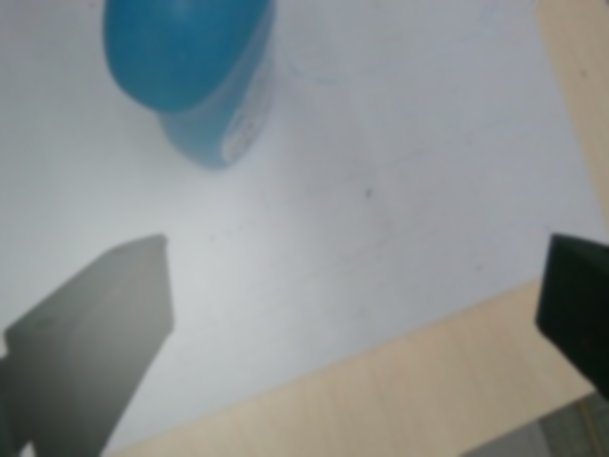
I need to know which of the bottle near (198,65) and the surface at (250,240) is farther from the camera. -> The surface at (250,240), by depth.
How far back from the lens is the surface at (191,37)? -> It's about 5.6 in away.
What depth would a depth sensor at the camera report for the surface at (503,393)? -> The surface at (503,393) sits about 12.4 in away.
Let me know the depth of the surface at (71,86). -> I'd say 11.4 in.
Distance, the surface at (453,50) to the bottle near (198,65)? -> My estimate is 9.5 in.
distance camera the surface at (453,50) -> The depth is 12.4 in.
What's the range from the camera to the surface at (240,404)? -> Approximately 11.7 in.
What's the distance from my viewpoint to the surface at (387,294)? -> Roughly 12.1 in.
